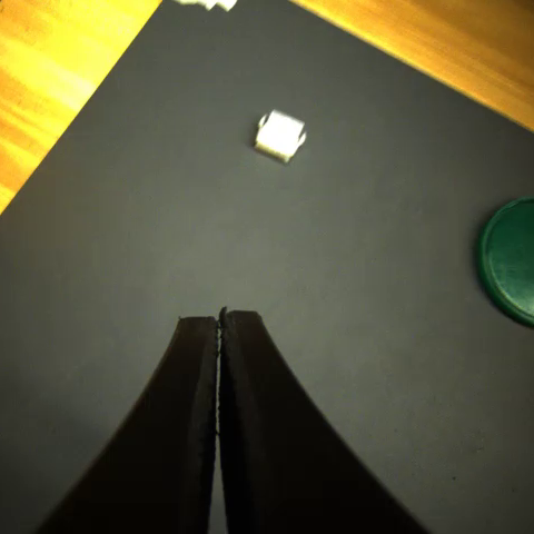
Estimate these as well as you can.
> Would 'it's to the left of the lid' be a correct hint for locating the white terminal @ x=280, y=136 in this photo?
yes
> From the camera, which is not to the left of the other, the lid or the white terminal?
the lid
